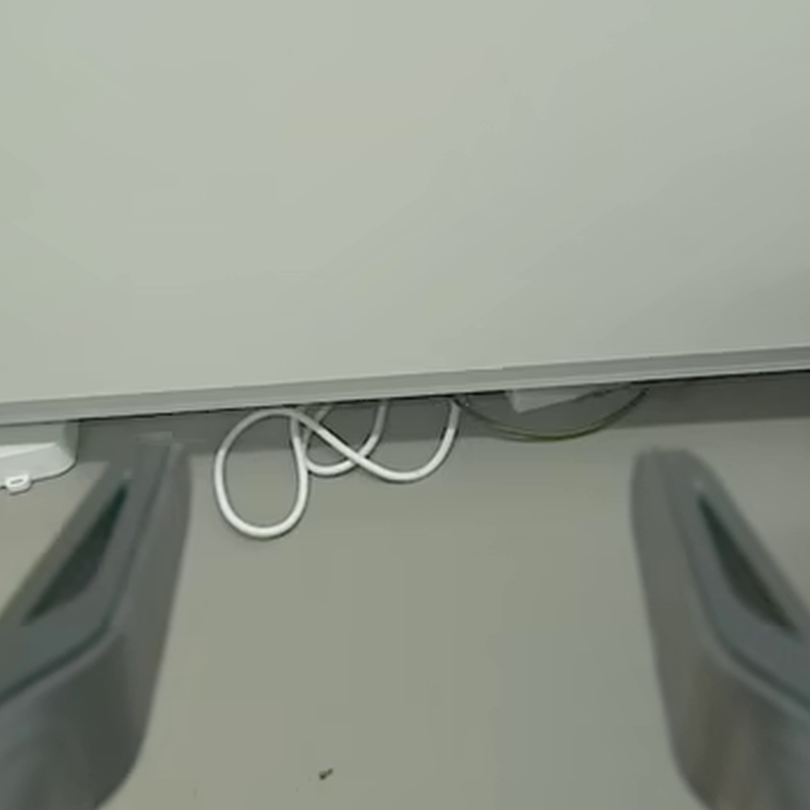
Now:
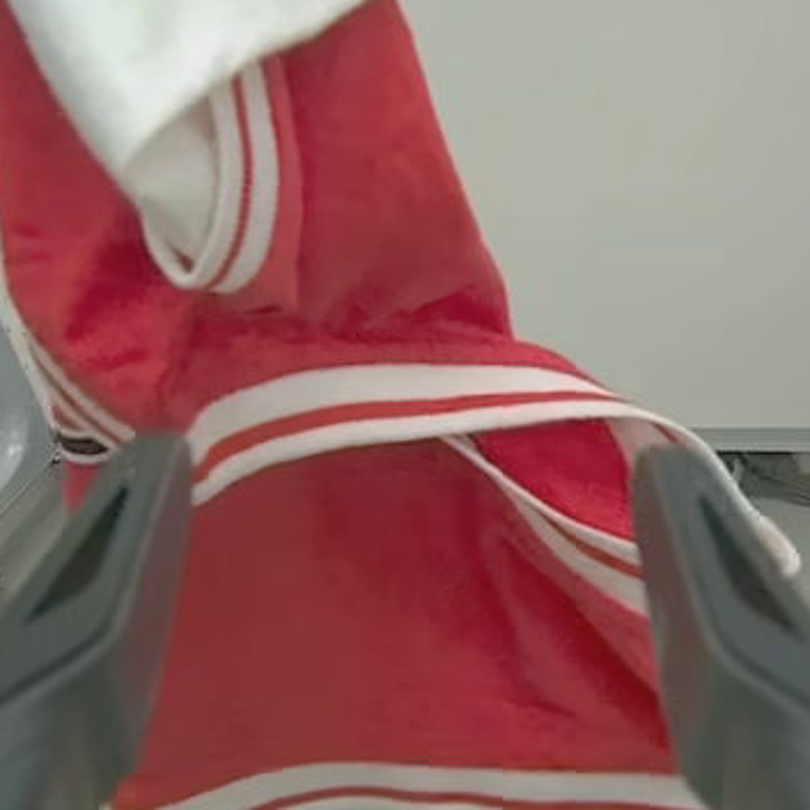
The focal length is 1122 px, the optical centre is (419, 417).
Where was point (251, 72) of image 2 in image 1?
moved
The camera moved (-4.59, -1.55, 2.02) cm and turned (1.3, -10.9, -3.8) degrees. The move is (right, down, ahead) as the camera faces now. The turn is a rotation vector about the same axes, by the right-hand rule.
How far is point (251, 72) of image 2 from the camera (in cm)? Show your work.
In image 1: it moved, so can't triangulate
Depth ≈ 13.0 cm
